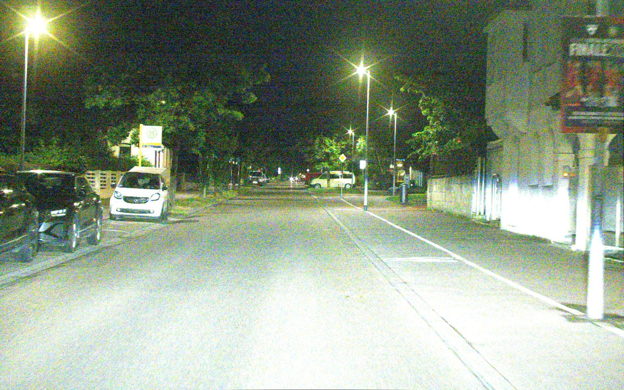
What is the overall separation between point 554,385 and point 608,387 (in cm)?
37

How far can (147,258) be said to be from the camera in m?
19.3

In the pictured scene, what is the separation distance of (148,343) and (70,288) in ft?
15.4

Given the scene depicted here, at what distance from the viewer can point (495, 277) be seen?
1643 cm

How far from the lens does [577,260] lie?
64.9 ft

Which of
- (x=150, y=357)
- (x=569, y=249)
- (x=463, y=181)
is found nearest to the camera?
(x=150, y=357)

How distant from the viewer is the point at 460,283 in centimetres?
1530

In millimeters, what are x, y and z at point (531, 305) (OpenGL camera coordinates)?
(2526, -1289, -12670)

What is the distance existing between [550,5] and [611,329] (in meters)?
17.4

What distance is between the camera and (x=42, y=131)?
157ft

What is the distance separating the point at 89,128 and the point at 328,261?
103ft

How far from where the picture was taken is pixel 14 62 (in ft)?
164

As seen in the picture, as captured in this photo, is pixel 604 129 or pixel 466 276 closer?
pixel 604 129

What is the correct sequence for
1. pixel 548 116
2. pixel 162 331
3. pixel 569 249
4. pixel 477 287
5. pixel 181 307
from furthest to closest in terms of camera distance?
pixel 548 116
pixel 569 249
pixel 477 287
pixel 181 307
pixel 162 331

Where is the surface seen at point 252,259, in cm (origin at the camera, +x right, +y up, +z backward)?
(-102, -121, -1979)

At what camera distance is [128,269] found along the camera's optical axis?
17.1 metres

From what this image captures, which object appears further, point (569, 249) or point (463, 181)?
point (463, 181)

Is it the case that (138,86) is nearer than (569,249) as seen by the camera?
No

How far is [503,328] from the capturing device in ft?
35.6

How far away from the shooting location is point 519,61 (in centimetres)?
2779

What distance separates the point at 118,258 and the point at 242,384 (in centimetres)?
1135

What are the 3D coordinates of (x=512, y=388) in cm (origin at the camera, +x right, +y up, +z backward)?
(145, -140, -794)

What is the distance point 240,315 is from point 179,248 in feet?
33.4
